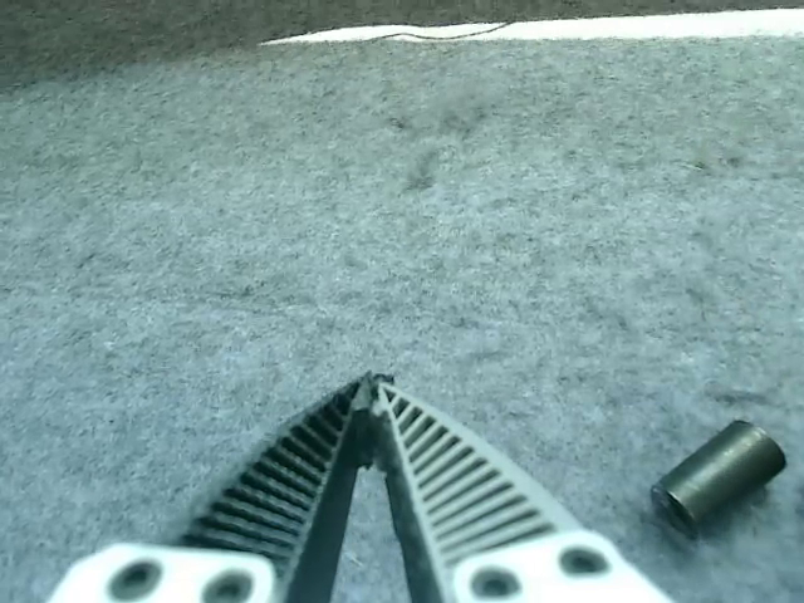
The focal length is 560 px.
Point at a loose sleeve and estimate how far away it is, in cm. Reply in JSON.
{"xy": [719, 475], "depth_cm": 15.7}
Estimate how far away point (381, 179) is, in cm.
26.9
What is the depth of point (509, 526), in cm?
8.3
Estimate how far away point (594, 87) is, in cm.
28.2
